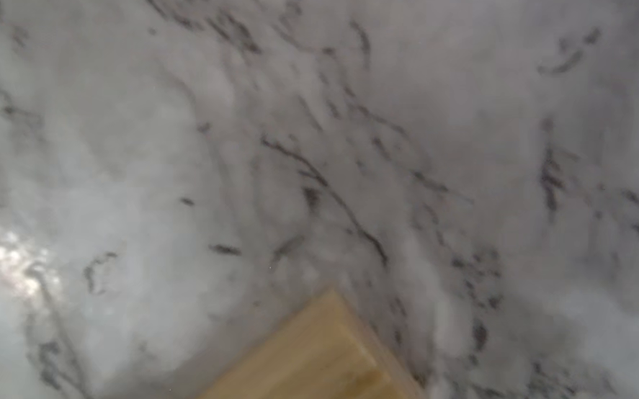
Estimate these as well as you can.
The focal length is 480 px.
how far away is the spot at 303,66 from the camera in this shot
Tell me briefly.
Looks like 0.077 m.
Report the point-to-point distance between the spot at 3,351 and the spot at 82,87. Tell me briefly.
Estimated: 0.049 m.
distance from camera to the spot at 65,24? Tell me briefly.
0.071 m from the camera.
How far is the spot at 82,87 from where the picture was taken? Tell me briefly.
0.073 m, roughly.
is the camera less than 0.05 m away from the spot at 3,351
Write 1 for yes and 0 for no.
0
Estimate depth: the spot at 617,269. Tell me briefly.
Looks like 0.093 m.
